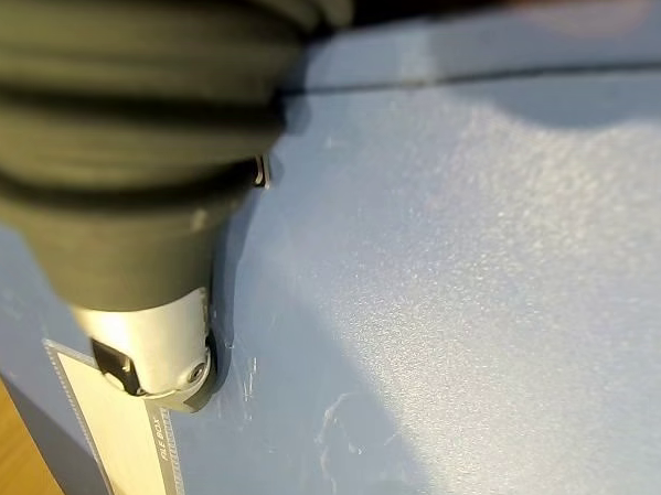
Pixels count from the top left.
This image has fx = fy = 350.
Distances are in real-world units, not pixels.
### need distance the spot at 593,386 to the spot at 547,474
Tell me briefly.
Roughly 1.4 inches.

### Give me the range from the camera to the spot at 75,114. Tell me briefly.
The spot at 75,114 sits about 2.7 inches away.

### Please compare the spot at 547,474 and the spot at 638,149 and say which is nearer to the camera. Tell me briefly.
The spot at 638,149 is closest.

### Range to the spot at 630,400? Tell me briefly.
I'd estimate 3.2 inches.

